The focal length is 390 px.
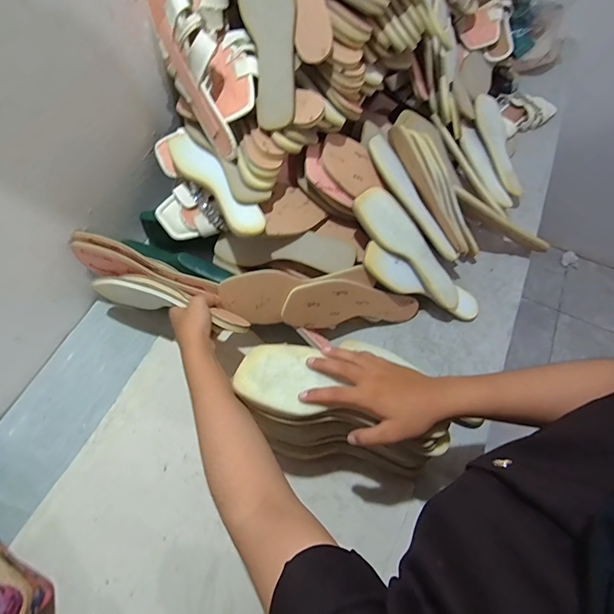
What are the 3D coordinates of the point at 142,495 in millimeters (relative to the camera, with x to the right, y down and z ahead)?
(-231, 265, 545)

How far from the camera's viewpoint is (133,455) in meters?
0.568

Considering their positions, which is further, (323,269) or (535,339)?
(535,339)

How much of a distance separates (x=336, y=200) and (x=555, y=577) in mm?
518

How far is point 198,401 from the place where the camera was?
0.426m

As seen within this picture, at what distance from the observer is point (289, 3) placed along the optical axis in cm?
51.3

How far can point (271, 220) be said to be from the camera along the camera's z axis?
1.957 ft

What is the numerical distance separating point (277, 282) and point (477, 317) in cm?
36.4

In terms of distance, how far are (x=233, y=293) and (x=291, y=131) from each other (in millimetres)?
248

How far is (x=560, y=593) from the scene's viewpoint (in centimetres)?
19.2

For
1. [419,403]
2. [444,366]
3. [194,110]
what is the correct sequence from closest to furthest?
[419,403]
[194,110]
[444,366]

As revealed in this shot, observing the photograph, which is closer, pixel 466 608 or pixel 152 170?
pixel 466 608

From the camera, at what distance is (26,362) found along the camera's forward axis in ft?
1.969

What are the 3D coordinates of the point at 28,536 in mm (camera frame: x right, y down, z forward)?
(-374, 308, 522)

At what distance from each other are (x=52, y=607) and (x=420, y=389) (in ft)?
1.733

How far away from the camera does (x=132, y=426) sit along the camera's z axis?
587 millimetres

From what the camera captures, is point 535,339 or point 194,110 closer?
point 194,110

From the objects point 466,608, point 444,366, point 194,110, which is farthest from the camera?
point 444,366

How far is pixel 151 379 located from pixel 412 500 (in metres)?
0.432

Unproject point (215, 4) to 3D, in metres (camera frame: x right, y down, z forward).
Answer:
(-0.129, -0.423, 0.544)

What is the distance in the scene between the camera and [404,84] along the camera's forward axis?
27.53 inches

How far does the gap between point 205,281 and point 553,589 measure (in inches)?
20.80

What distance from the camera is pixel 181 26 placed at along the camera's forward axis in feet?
1.646
